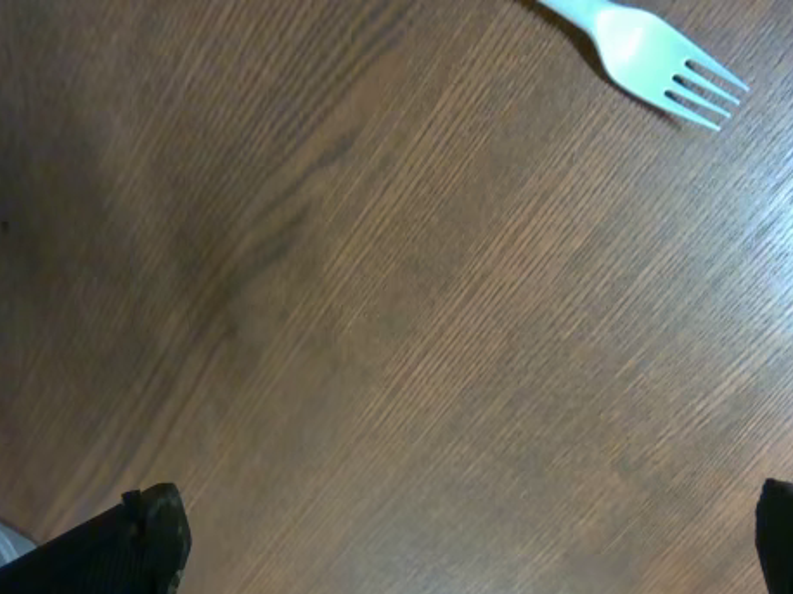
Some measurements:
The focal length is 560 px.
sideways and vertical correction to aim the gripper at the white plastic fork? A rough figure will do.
Right by 7 cm, then up by 7 cm
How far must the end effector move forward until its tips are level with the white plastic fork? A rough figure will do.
~15 cm
